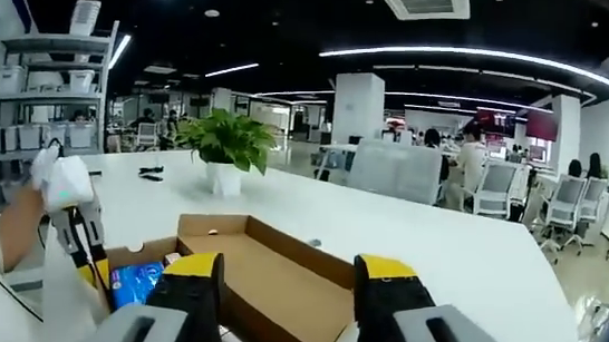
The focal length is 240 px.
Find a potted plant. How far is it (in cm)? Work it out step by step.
Location: (228, 146)
Endpoints: (205, 162), (259, 122)
Size in the image = sqrt((259 - 205)**2 + (162 - 122)**2) = 67 px
Real size ~ 24.7 cm
Depth = focal length * real size / size in the image = 240 * 24.7 / 67 = 88.5 cm
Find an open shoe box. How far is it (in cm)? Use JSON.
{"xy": [290, 291], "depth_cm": 26.4}
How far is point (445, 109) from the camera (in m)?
4.60
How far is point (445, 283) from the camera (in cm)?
34.2
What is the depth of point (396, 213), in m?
0.78
